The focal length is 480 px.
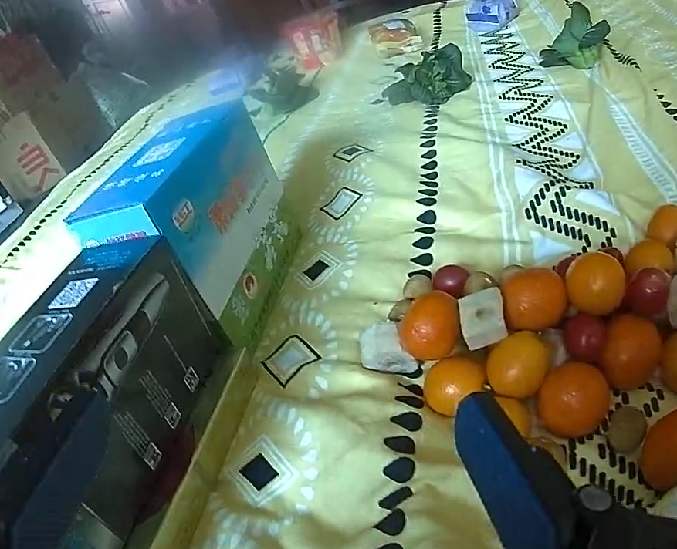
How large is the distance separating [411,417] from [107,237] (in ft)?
0.74

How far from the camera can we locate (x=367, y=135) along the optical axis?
0.58 metres

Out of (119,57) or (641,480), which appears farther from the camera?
(119,57)

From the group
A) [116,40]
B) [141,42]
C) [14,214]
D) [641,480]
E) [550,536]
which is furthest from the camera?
[141,42]

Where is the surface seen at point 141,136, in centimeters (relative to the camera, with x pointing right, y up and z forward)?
(-45.8, 32.9, 102.0)

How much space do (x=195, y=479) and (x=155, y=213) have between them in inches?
6.43

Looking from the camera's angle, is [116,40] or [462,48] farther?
[116,40]

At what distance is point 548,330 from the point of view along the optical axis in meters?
0.25

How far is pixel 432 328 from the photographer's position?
271mm

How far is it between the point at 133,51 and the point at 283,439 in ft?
8.29

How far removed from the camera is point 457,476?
0.23m

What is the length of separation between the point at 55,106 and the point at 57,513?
6.328 ft

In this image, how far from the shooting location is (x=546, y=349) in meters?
0.24

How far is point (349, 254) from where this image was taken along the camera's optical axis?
0.41 m

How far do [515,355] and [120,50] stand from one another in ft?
8.16

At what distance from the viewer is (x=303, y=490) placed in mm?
252

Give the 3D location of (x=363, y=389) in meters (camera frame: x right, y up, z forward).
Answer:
(0.016, -0.072, 0.295)

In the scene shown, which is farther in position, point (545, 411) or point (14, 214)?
point (14, 214)

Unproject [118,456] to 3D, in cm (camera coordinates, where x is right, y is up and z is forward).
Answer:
(-11.1, -9.5, 21.3)

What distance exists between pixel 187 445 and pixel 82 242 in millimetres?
159

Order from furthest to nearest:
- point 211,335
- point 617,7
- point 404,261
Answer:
1. point 617,7
2. point 404,261
3. point 211,335

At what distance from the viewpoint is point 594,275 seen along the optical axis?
235 mm

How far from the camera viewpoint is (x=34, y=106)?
4.643 feet
